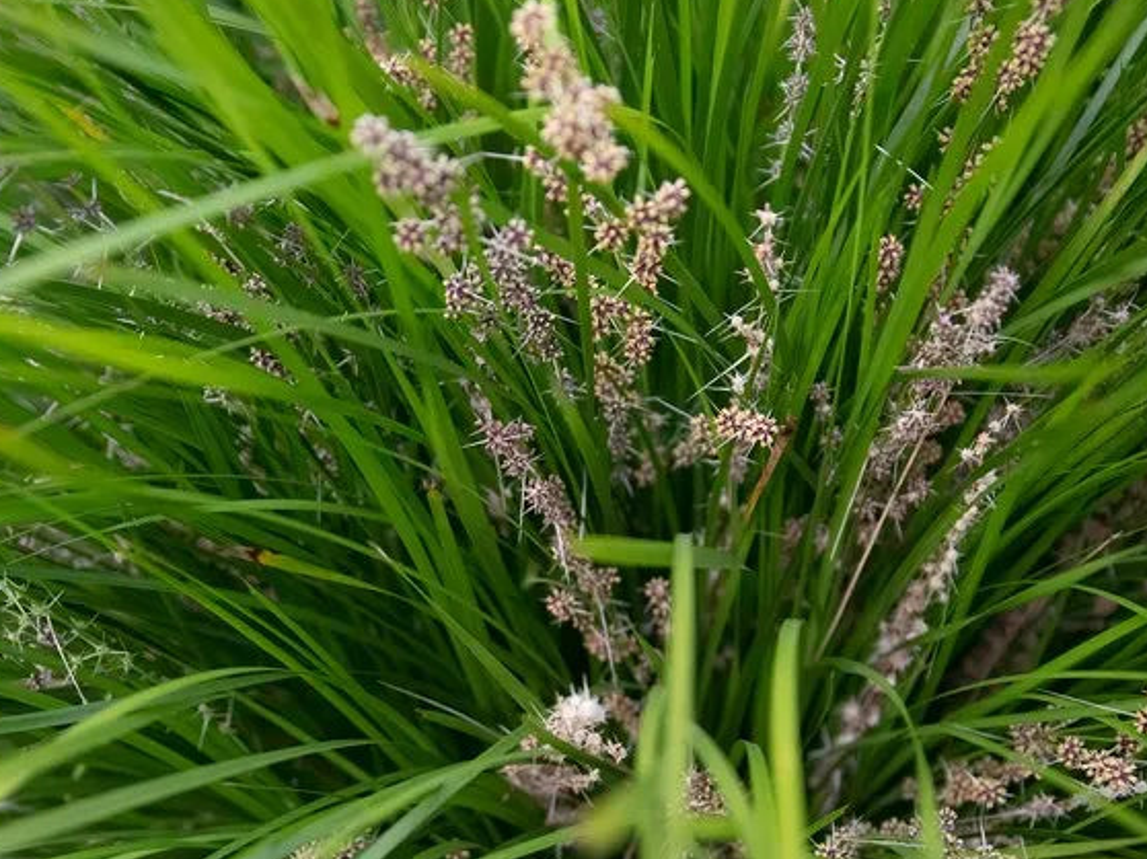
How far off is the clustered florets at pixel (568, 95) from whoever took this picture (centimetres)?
50.2 centimetres
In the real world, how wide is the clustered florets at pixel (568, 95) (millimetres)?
23 millimetres
